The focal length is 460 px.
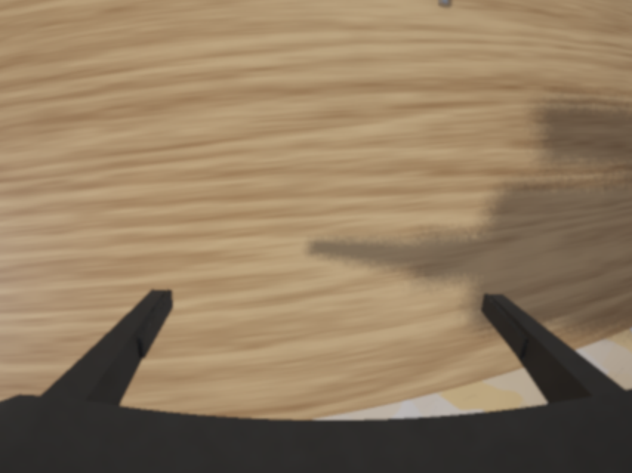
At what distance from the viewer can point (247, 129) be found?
0.548 ft

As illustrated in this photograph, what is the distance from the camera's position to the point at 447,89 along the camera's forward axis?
0.183 meters

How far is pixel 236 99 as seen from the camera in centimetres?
16.6

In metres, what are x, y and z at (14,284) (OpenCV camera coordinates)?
(-0.116, 0.021, 0.150)

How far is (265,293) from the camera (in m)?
0.170

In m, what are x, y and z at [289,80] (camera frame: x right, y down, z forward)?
(-0.010, -0.060, 0.170)

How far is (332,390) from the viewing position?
17.7 cm

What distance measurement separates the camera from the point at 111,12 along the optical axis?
154mm

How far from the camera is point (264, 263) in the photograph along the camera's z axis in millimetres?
170

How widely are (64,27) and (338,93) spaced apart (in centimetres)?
11.5

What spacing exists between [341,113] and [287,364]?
0.100m

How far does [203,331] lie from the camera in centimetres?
16.6

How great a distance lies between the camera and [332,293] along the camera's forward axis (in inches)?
6.91

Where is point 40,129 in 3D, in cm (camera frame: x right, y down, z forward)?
(-10.5, -4.0, 15.1)
